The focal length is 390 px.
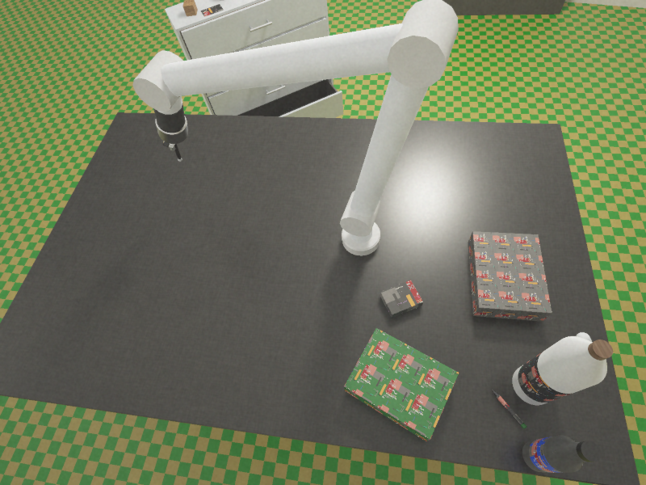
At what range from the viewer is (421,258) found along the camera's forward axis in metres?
1.094

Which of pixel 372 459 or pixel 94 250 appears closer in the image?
pixel 94 250

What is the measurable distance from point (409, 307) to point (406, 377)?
0.185 meters

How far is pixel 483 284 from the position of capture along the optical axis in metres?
0.975

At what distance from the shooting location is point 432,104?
2.404 m

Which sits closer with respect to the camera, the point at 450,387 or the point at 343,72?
the point at 343,72

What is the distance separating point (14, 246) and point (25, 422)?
980mm

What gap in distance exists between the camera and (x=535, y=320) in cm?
97.5

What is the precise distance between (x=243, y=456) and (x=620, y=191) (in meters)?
2.154

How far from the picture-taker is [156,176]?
133.9 centimetres

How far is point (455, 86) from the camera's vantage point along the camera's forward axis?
246.8cm

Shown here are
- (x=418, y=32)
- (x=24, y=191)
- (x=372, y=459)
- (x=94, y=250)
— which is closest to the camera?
(x=418, y=32)

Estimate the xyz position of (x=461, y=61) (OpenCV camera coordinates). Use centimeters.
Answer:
(91.0, -119.2, 258.2)

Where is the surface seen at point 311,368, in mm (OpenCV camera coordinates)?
(-29, 310, 971)

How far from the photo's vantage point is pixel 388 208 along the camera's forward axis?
1188 millimetres

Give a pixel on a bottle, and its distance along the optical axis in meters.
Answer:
(562, 370), 0.696 meters

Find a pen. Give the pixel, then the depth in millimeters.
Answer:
[509,410], 876 millimeters

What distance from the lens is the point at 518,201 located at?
1.157 m

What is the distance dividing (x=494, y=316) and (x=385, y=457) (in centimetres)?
82.7

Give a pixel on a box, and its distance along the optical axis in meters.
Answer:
(508, 276), 0.980 meters
